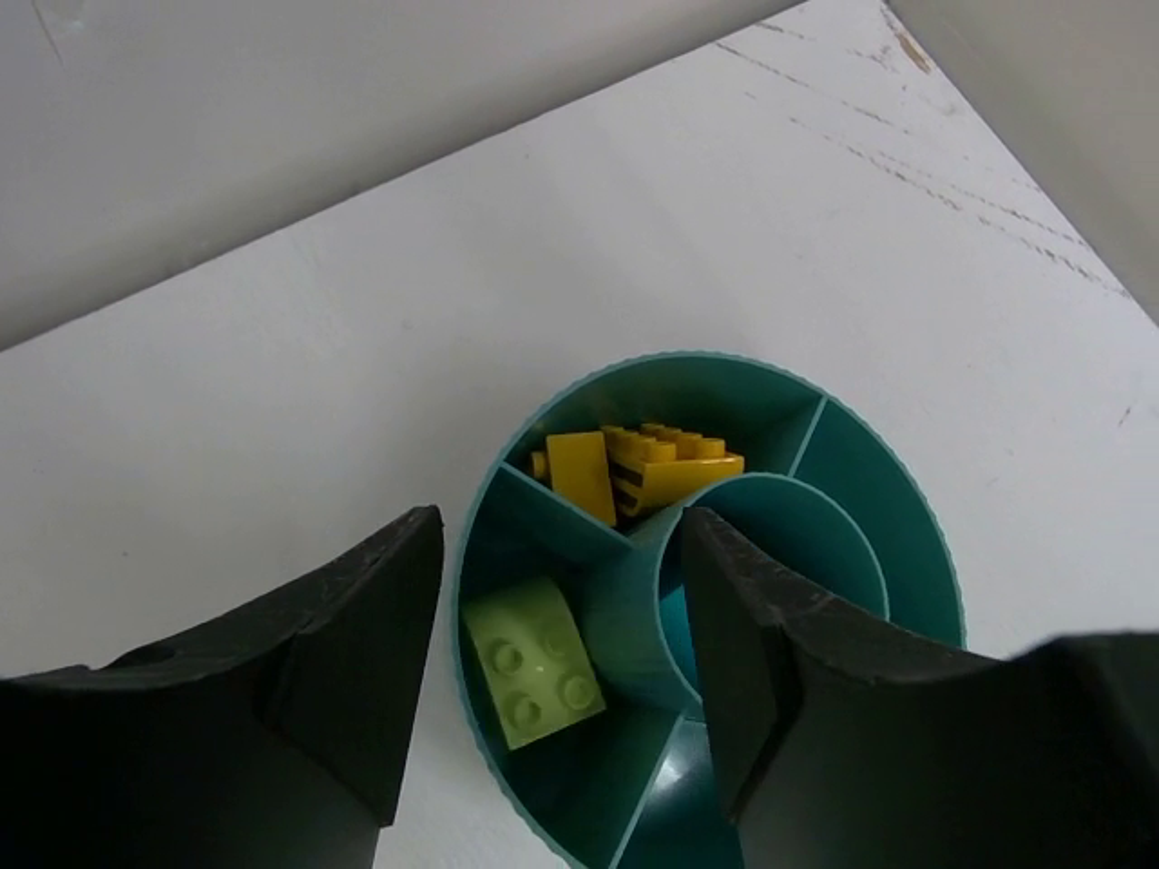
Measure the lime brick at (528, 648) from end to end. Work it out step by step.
Physical size ≈ 4.3 cm
Opposite edges: (506, 590), (559, 731)
Size in pixels = sqrt((559 - 506)^2 + (731 - 590)^2) = 151 px
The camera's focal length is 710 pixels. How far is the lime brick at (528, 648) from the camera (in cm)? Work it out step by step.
Distance = focal length * physical size / size in pixels = 710 * 4.3 / 151 = 20.2 cm
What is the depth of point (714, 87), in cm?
37.0
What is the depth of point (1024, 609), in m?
0.323
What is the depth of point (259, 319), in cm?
27.6
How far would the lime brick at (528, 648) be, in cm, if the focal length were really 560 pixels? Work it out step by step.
Distance = focal length * physical size / size in pixels = 560 * 4.3 / 151 = 15.9 cm
